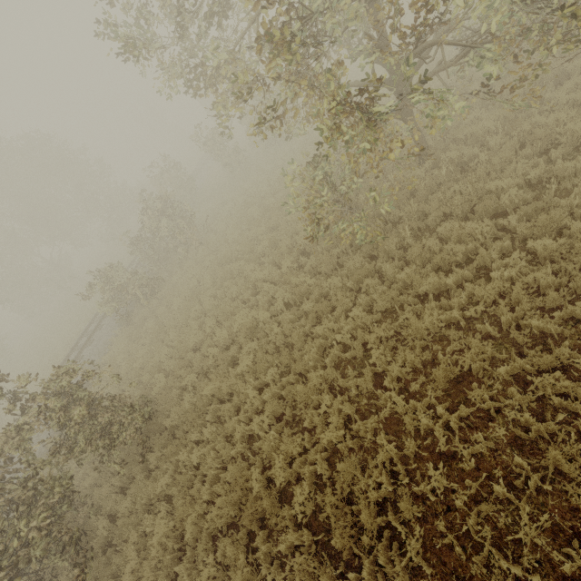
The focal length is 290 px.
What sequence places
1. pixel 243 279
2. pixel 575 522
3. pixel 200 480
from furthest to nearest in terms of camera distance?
pixel 243 279, pixel 200 480, pixel 575 522

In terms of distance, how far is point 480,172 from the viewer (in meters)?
7.71

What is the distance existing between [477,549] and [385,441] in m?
1.73

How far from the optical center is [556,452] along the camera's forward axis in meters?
3.84

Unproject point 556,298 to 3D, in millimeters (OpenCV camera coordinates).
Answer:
(4765, 138, 5195)

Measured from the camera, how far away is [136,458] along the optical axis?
29.1 ft

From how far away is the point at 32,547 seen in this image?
6.12m

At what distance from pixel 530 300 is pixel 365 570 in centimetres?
544

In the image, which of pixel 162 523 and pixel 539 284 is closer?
pixel 539 284

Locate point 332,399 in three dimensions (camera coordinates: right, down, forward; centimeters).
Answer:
(95, 246, 653)

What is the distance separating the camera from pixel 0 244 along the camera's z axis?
24.9m

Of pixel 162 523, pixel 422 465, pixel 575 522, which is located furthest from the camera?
pixel 162 523

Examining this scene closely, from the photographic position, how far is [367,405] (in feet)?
20.5

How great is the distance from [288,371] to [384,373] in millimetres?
2703

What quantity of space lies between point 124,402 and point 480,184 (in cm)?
1143

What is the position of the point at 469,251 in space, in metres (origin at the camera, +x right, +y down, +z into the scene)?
(4.29, -0.92, 6.95)

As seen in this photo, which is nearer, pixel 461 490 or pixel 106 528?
pixel 461 490

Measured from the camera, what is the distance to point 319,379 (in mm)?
6773

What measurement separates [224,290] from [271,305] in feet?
9.95

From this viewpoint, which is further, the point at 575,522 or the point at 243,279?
the point at 243,279

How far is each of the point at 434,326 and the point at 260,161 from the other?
60.2 feet

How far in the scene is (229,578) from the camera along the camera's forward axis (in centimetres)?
570

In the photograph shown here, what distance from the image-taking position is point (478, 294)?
5.99 metres
